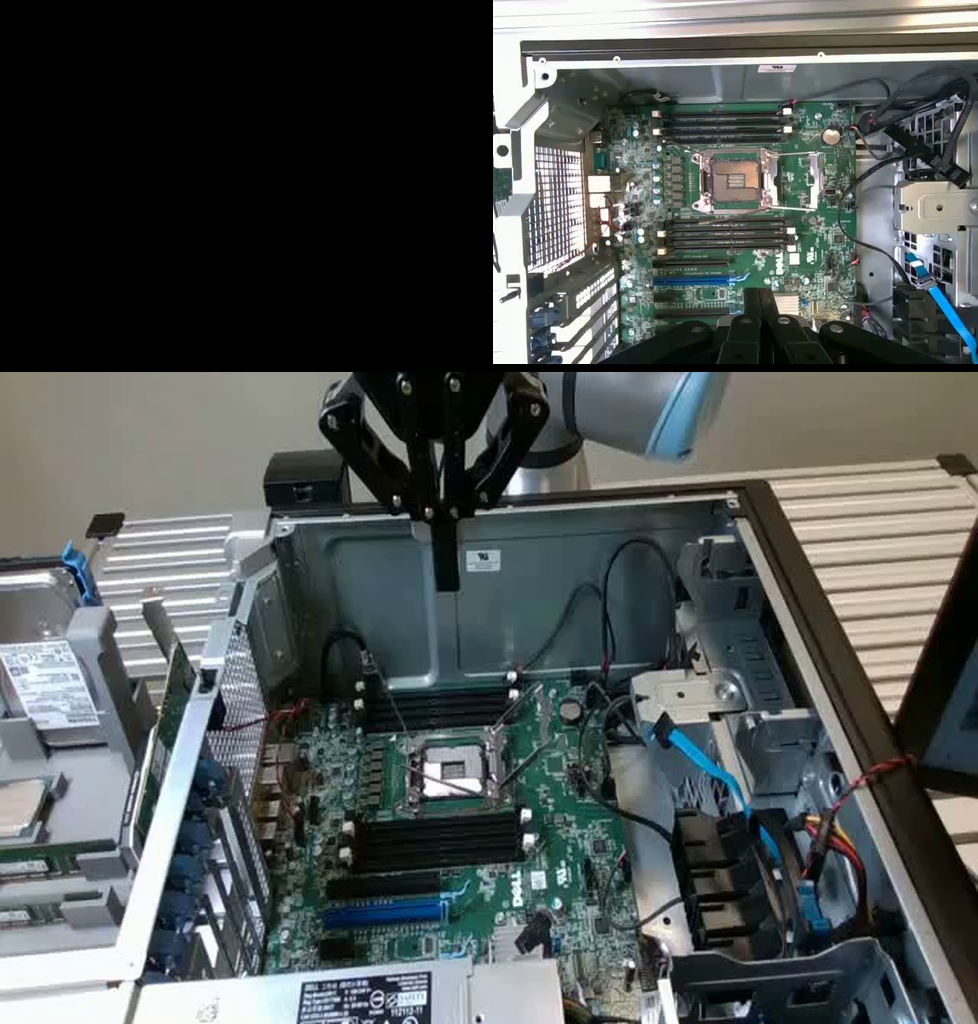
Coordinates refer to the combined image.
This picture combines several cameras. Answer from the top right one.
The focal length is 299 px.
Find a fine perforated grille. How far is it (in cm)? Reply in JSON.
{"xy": [558, 204], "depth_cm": 27.2}
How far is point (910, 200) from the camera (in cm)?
27.0
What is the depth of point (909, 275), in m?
0.349
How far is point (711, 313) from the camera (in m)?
0.356
